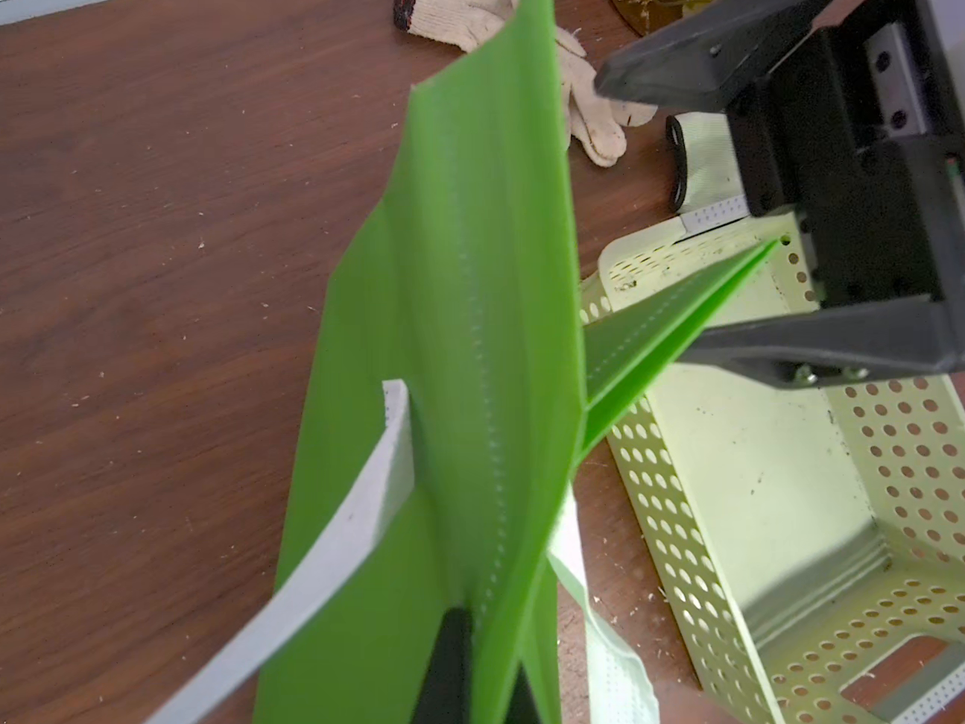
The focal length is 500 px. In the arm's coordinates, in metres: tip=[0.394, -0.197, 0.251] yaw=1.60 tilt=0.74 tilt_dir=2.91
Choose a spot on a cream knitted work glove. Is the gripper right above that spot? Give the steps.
Cream knitted work glove: pixel (487, 2)
Going straight down, the gripper lands at: (375, 507)
Error right in the image ≈ 0.071 m
Error up in the image ≈ 0.347 m
Image right, in the arm's axes = (cos(yaw), sin(yaw)) = (cos(1.60), sin(1.60)) = (-0.029, 1.000)
Image up, in the arm's axes = (-sin(yaw), cos(yaw)) = (-1.000, -0.029)
Move = error right · image right + error up · image up = 0.071 · (-0.029, 1.000) + 0.347 · (-1.000, -0.029) = (-0.349, 0.061) m
New position = tip + move = (0.394, -0.197) + (-0.349, 0.061) = (0.045, -0.136) m
Length of the move = √((-0.349)² + 0.061²) = 0.354 m
Lined up (within 0.02 m)? 0.354 ≥ 0.02, so no
